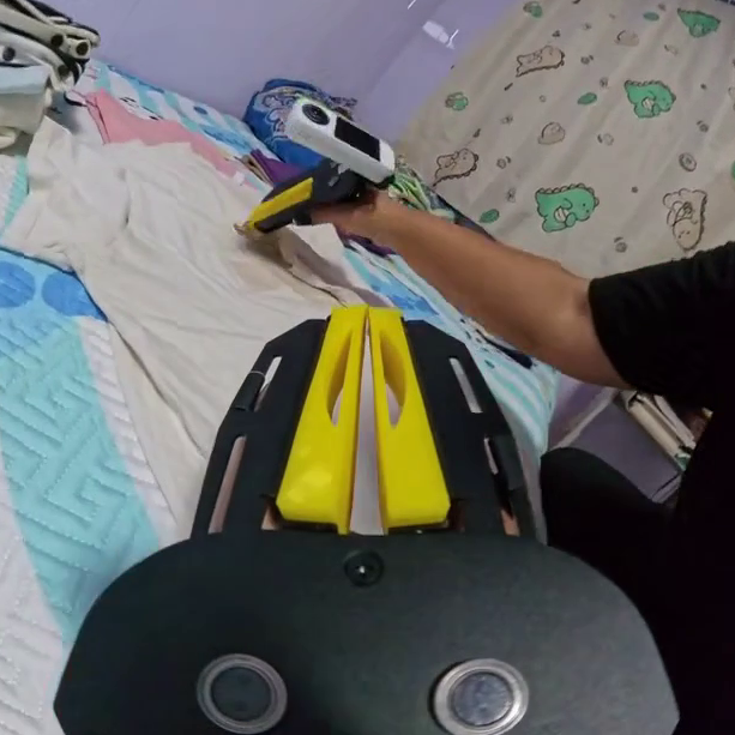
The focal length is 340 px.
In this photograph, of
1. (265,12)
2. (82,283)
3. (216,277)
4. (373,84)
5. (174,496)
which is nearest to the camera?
(174,496)

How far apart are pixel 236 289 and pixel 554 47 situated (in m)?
2.245

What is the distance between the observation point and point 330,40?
4.641ft

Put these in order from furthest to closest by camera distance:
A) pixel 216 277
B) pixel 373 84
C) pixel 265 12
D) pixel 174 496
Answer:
pixel 373 84 > pixel 265 12 > pixel 216 277 > pixel 174 496

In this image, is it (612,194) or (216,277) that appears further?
(612,194)

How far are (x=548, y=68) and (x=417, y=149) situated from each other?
0.957 meters

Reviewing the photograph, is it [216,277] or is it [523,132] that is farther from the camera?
[523,132]

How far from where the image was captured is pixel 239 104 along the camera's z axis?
4.771ft

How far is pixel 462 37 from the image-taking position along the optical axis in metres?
1.480

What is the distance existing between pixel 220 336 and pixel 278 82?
2011 mm

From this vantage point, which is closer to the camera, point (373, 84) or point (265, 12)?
point (265, 12)

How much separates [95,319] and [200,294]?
0.145m

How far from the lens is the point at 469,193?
63.99 inches

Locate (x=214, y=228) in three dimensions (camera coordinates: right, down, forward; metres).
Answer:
(-0.261, -0.225, 0.497)

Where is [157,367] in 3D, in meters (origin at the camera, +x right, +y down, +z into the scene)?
(-0.183, 0.006, 0.263)

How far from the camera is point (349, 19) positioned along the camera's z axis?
4.414 feet

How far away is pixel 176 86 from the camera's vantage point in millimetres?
1133

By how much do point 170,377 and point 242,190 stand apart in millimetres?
554

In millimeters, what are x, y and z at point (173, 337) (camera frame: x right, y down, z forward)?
(-191, -23, 299)

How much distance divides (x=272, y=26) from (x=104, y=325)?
6.650 ft

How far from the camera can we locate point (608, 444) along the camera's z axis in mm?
1307

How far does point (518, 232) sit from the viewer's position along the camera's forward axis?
1.518m

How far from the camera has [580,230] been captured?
1.377 m
